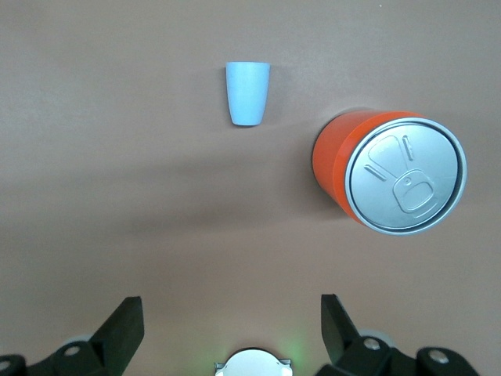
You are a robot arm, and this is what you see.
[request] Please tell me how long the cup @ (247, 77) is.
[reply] 10.8 cm
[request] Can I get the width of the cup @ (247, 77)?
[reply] 7.0 cm
